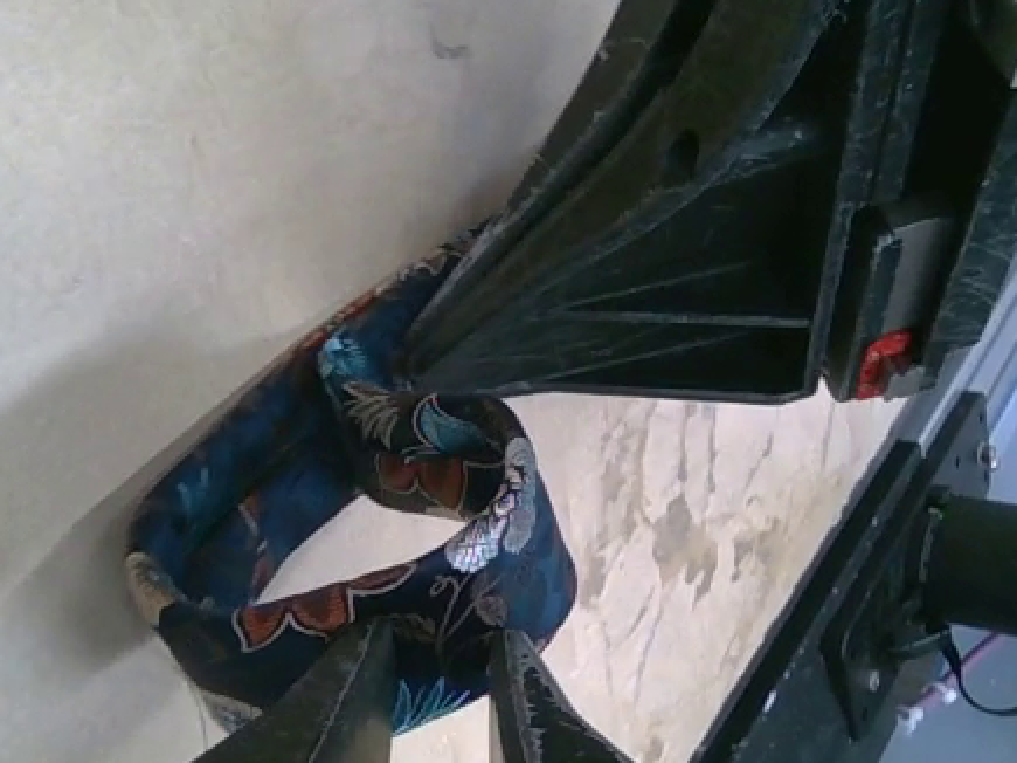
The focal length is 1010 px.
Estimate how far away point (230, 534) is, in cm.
18.9
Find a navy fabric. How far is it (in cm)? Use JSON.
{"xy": [335, 431], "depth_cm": 20.3}
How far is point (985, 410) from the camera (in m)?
0.55
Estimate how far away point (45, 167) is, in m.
0.16
